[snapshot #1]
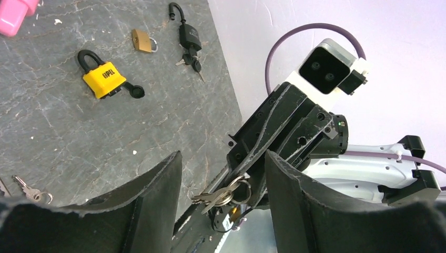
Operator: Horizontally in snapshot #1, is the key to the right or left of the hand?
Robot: left
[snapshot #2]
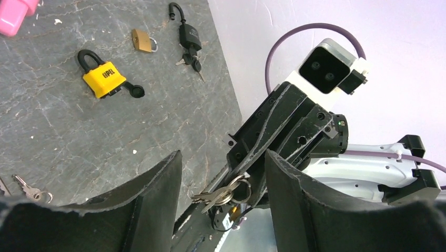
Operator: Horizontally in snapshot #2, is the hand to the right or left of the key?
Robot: right
